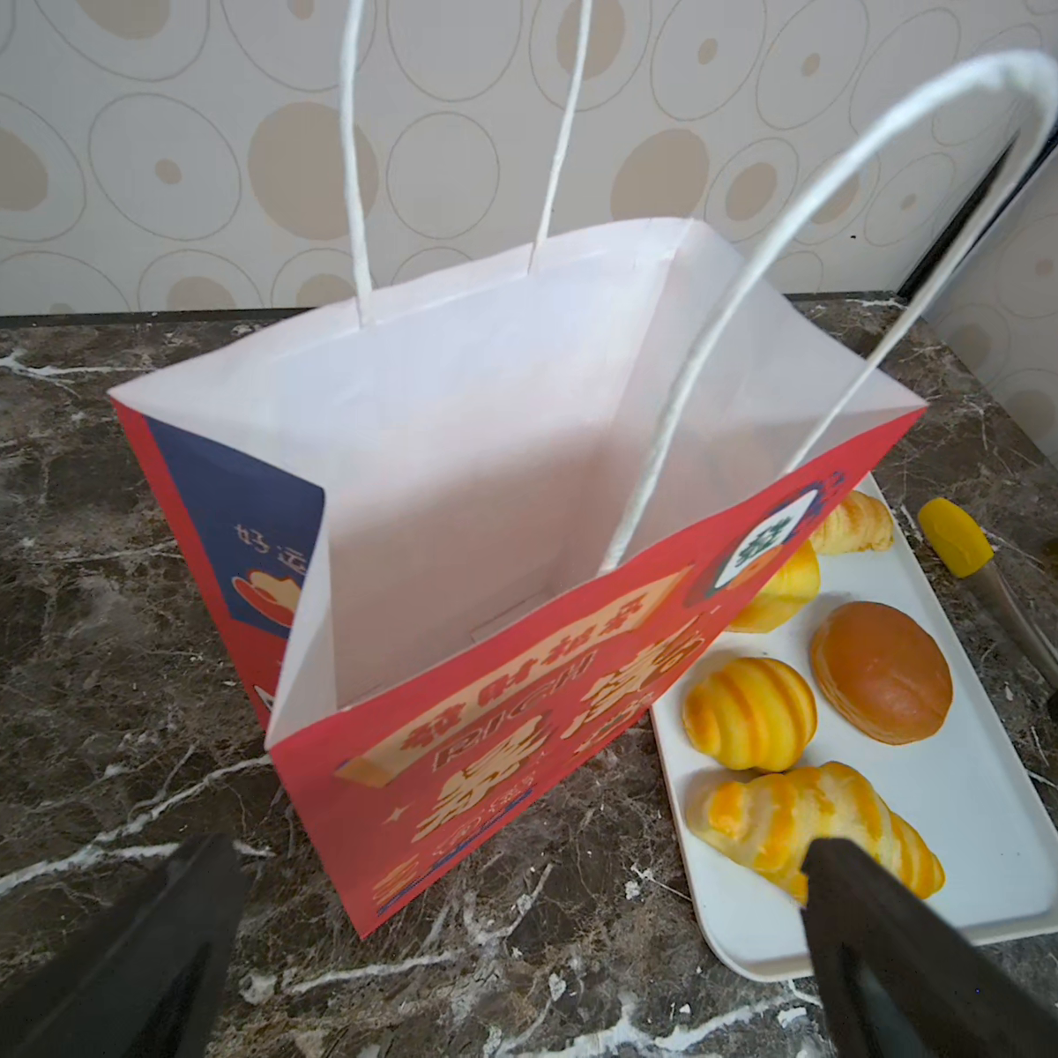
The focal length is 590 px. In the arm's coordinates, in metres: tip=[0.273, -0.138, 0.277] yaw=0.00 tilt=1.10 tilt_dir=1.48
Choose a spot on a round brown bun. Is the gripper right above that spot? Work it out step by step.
Round brown bun: pixel (882, 670)
Where the gripper would land: (432, 945)
Gap right in the image ≈ 0.292 m
Gap up in the image ≈ 0.147 m
Image right, in the arm's axes = (cos(yaw), sin(yaw)) = (cos(0.00), sin(0.00)) = (1.000, 0.000)
Image up, in the arm's axes = (-sin(yaw), cos(yaw)) = (0.000, 1.000)
Move = gap right × image right + gap up × image up = 0.292 × (1.000, 0.000) + 0.147 × (0.000, 1.000) = (0.292, 0.147) m
New position = tip + move = (0.273, -0.138) + (0.292, 0.147) = (0.565, 0.009) m
Distance to move = √(0.292² + 0.147²) = 0.327 m
Lined up (within 0.02 m)? 0.327 ≥ 0.02, so no
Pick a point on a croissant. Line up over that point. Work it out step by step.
Croissant: pixel (764, 817)
Where the gripper would land: (432, 945)
Gap right in the image ≈ 0.186 m
Gap up in the image ≈ 0.058 m
Image right, in the arm's axes = (cos(yaw), sin(yaw)) = (cos(0.00), sin(0.00)) = (1.000, 0.000)
Image up, in the arm's axes = (-sin(yaw), cos(yaw)) = (0.000, 1.000)
Move = gap right × image right + gap up × image up = 0.186 × (1.000, 0.000) + 0.058 × (0.000, 1.000) = (0.186, 0.058) m
New position = tip + move = (0.273, -0.138) + (0.186, 0.058) = (0.459, -0.080) m
Distance to move = √(0.186² + 0.058²) = 0.195 m
Lined up before moving (within 0.02 m)? 0.195 ≥ 0.02, so no
